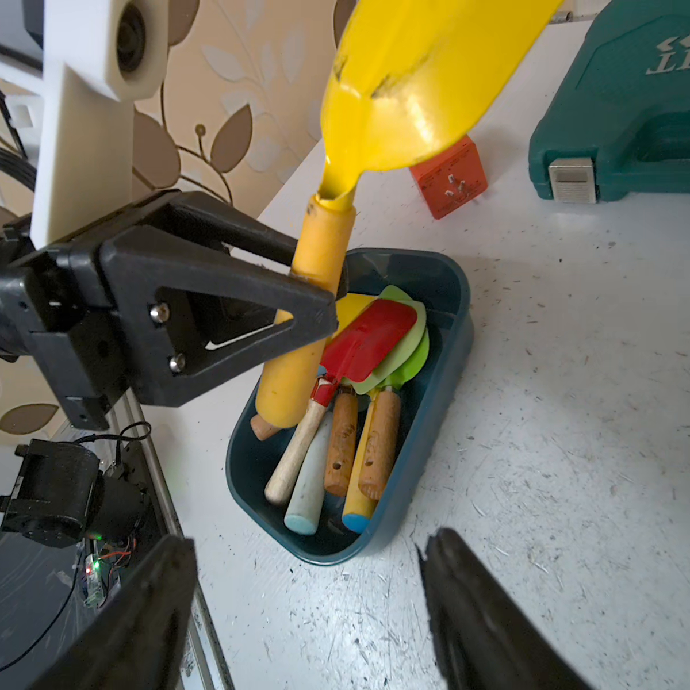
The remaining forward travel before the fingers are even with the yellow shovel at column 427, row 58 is 2.1 in.
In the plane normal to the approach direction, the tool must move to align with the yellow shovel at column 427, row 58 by 1.2 in right and 4.0 in up.
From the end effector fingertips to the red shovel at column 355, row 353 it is 9.8 in.
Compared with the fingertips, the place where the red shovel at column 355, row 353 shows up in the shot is higher.
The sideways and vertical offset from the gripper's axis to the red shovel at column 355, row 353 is 1.8 in right and 2.9 in down.
